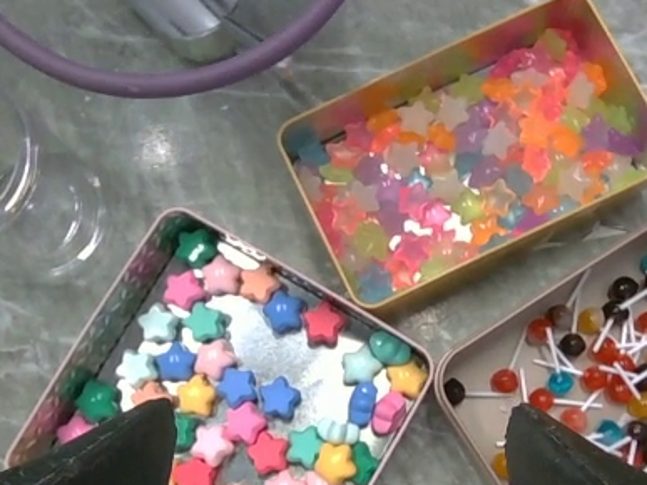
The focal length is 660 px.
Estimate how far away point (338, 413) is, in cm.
37.5
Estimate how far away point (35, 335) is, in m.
0.400
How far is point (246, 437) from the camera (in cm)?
36.5
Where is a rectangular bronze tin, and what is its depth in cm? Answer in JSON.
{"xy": [570, 12], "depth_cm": 37.4}
